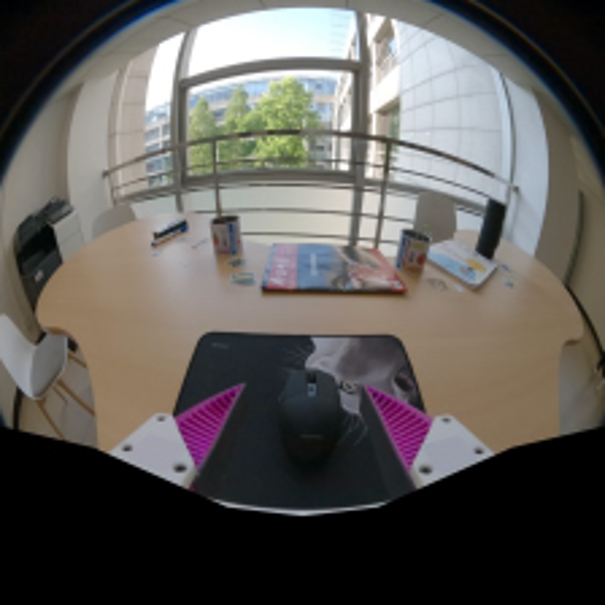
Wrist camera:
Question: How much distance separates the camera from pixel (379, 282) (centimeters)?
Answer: roughly 45.0 centimetres

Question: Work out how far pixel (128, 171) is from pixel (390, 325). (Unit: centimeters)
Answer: roughly 268.2 centimetres

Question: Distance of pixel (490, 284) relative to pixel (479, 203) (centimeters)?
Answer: roughly 177.2 centimetres

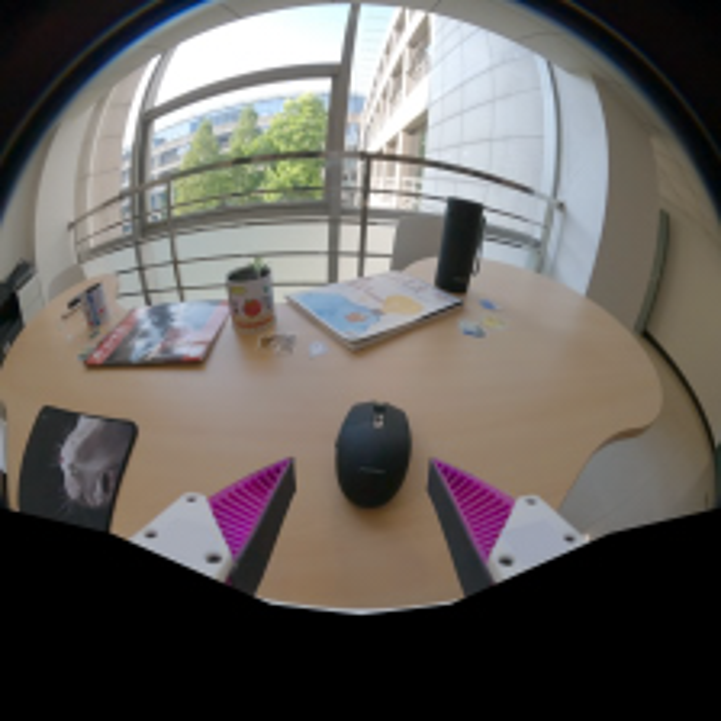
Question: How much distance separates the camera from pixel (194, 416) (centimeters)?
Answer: roughly 26.6 centimetres

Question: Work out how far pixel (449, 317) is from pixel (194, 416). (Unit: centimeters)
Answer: roughly 43.2 centimetres

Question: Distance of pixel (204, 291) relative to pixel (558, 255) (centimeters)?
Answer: roughly 255.8 centimetres

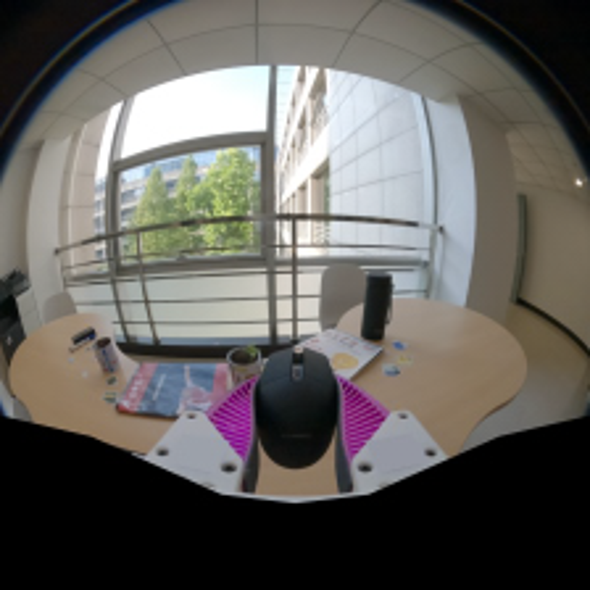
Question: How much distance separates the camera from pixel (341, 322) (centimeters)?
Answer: roughly 83.3 centimetres

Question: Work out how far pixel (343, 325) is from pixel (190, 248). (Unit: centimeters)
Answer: roughly 144.1 centimetres

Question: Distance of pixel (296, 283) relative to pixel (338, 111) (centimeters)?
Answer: roughly 403.2 centimetres

